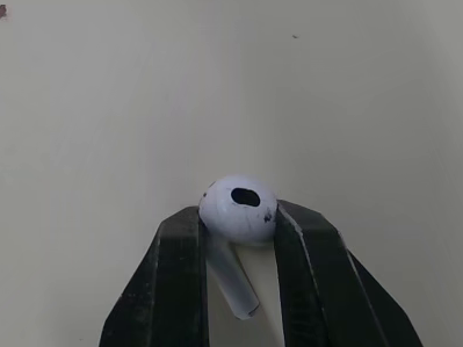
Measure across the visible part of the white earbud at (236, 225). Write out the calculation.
Actual size ≈ 2.7 cm
Opposite edges: (229, 303), (241, 175)
Size in pixels = √((241 − 229)² + (303 − 175)²) = 129 px
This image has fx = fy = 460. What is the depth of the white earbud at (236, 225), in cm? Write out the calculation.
Depth = focal length × actual size / size in pixels = 460 × 2.7 / 129 = 9.6 cm
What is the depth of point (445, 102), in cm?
10.8
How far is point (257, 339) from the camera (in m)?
0.099
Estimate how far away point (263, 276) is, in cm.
9.8
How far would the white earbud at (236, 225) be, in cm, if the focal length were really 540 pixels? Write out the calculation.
Depth = focal length × actual size / size in pixels = 540 × 2.7 / 129 = 11.3 cm
